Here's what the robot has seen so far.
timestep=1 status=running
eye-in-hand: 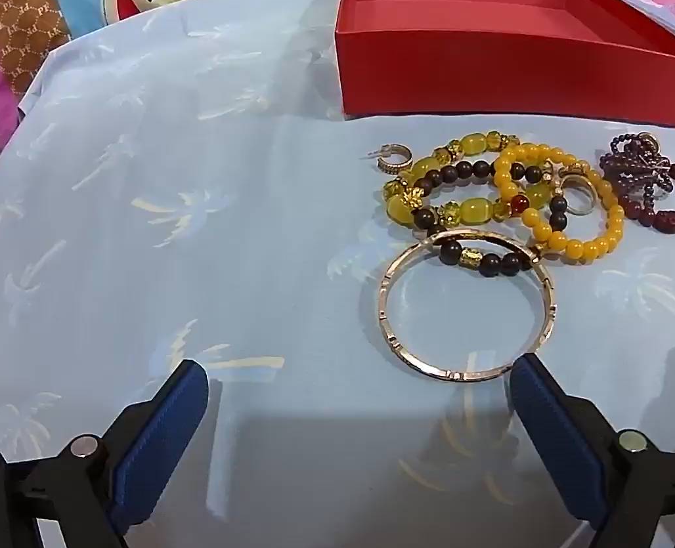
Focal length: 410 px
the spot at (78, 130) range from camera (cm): 25.6
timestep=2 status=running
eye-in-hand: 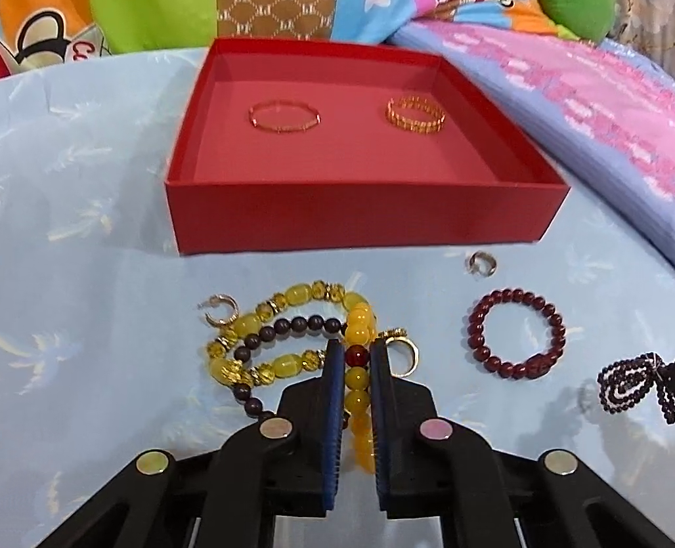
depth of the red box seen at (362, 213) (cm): 21.2
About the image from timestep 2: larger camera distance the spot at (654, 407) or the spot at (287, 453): spot at (654, 407)
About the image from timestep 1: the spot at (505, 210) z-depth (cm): 15.0
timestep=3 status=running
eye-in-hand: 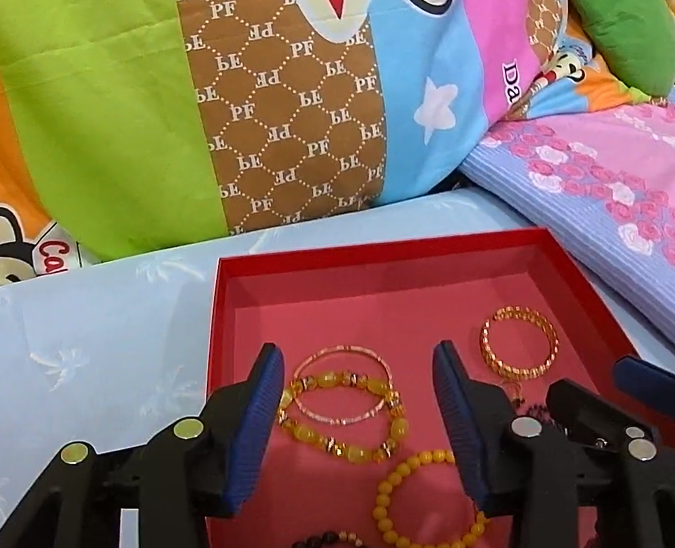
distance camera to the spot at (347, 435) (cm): 21.9
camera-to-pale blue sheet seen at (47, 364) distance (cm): 24.4
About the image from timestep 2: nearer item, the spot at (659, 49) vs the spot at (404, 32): spot at (404, 32)
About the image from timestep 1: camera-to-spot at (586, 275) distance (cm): 13.4
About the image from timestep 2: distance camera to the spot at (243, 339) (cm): 18.5
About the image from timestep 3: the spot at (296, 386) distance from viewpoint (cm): 24.0
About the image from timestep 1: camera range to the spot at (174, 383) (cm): 10.0
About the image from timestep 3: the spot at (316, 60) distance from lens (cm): 26.5
